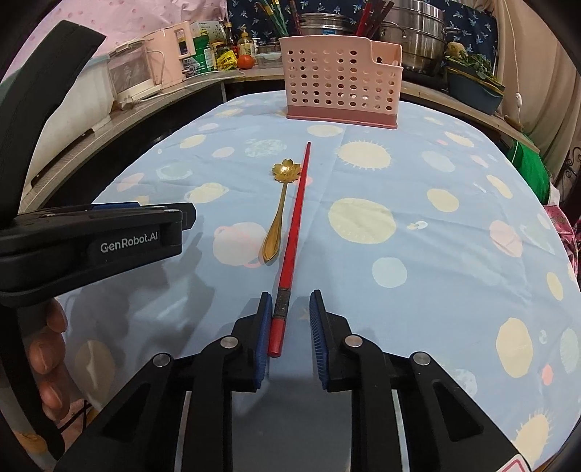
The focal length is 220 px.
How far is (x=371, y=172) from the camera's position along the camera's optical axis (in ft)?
0.698

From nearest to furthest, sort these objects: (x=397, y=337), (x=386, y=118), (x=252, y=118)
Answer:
1. (x=397, y=337)
2. (x=386, y=118)
3. (x=252, y=118)

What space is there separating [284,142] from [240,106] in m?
0.253

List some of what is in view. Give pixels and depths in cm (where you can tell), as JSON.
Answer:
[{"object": "pink perforated utensil holder", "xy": [337, 80], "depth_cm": 26.3}, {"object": "blue planet-print tablecloth", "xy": [417, 236], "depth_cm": 15.5}, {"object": "blue basin", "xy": [475, 90]}, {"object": "red chopstick", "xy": [295, 214], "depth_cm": 17.7}]

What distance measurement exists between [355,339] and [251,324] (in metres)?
0.042

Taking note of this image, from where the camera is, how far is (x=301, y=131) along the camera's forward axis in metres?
0.290

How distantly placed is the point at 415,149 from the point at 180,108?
0.638 meters

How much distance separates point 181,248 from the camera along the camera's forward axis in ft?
0.298

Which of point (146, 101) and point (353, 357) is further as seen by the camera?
point (146, 101)

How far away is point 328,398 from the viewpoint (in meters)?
0.092

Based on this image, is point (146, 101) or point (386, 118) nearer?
point (386, 118)

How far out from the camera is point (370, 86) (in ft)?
0.845

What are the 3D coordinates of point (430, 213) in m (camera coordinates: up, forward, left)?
(0.027, 0.170, -0.122)

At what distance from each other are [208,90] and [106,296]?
0.688 meters

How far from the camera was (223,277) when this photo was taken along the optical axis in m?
0.144

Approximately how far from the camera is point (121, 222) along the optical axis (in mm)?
61

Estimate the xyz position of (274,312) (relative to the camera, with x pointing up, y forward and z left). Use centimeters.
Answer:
(-3.9, 12.3, 1.0)

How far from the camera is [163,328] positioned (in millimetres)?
120
